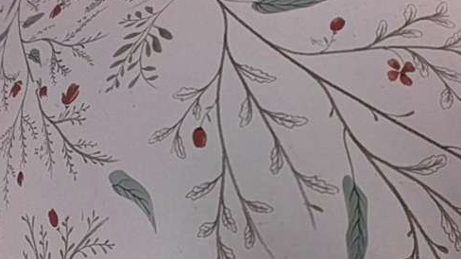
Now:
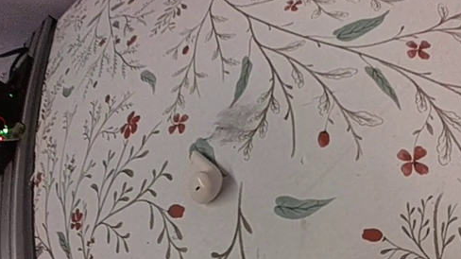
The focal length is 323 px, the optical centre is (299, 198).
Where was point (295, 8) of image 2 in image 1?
[407, 81]
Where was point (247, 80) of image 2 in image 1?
[366, 232]
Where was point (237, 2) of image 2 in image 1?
[284, 42]
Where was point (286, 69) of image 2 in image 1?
[431, 214]
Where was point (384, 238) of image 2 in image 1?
out of view
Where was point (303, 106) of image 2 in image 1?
out of view
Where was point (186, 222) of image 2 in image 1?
out of view
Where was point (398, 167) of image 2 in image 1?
out of view
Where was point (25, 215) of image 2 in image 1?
out of view
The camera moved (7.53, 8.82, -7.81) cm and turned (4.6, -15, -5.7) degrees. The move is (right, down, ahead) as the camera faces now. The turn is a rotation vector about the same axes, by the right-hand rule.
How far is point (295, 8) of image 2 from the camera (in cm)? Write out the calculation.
In image 1: (407, 81)
Lens distortion: too large to triangulate
Depth ~ 17.8 cm
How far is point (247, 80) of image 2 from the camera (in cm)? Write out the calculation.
In image 1: (366, 232)
Lens distortion: too large to triangulate
Depth ~ 17.1 cm
